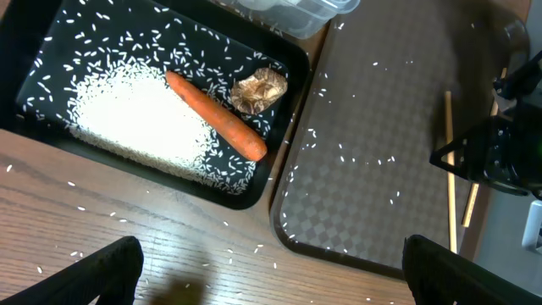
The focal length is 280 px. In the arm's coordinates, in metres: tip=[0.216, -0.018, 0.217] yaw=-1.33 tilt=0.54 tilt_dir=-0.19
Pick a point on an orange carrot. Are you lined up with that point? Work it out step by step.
Orange carrot: at (241, 136)
Where the gripper would land: (224, 187)
Offset right in the picture ≈ 0.016 m
Offset up in the picture ≈ 0.056 m
Picture right, in the arm's axes = (cos(yaw), sin(yaw)) = (cos(-1.33), sin(-1.33)) = (0.238, -0.971)
Picture up, in the arm's axes = (-sin(yaw), cos(yaw)) = (0.971, 0.238)
Move = offset right · picture right + offset up · picture up = 0.016 · (0.238, -0.971) + 0.056 · (0.971, 0.238) = (0.058, -0.002) m
Target = tip + move = (0.216, -0.018) + (0.058, -0.002) = (0.274, -0.020) m
Length of the move = √(0.058² + (-0.002)²) = 0.058 m
Lined up (within 0.02 m)? 0.058 ≥ 0.02, so no
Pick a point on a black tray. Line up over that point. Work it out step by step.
Black tray: at (30, 16)
Where the gripper would land: (224, 187)
Offset right in the picture ≈ -0.184 m
Offset up in the picture ≈ 0.165 m
Picture right, in the arm's axes = (cos(yaw), sin(yaw)) = (cos(-1.33), sin(-1.33)) = (0.238, -0.971)
Picture up, in the arm's axes = (-sin(yaw), cos(yaw)) = (0.971, 0.238)
Move = offset right · picture right + offset up · picture up = -0.184 · (0.238, -0.971) + 0.165 · (0.971, 0.238) = (0.116, 0.218) m
Target = tip + move = (0.216, -0.018) + (0.116, 0.218) = (0.332, 0.200) m
Length of the move = √(0.116² + 0.218²) = 0.247 m
Lined up to begin with (within 0.02 m)? 0.247 ≥ 0.02, so no
